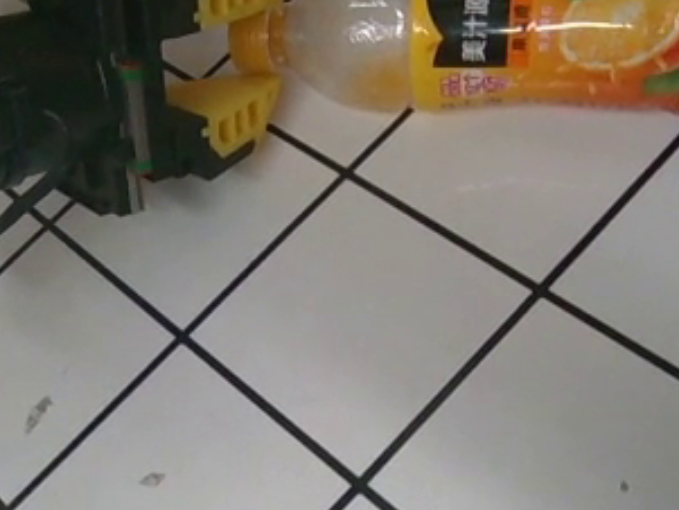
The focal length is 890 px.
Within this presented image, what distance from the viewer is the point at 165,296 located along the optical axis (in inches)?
14.78

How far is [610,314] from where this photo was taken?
0.33m

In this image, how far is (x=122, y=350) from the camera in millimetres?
364

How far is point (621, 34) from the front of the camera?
34.0 centimetres

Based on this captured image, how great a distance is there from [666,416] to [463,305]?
0.267ft

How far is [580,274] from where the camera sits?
13.58 inches

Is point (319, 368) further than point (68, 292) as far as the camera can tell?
No

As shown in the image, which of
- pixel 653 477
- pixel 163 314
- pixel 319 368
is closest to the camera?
pixel 653 477

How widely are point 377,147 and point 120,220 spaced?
0.391 ft

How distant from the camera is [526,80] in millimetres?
356

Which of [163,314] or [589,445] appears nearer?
[589,445]

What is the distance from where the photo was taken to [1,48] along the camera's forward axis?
0.30 meters

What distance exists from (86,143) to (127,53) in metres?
0.04

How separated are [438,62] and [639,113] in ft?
0.29

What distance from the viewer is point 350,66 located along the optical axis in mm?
375

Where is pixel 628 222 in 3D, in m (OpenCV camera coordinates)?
(0.107, -0.011, 0.354)

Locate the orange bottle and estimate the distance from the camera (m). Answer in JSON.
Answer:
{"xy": [569, 16], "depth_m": 0.343}

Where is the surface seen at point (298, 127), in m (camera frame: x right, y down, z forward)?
(-0.019, -0.056, 0.414)
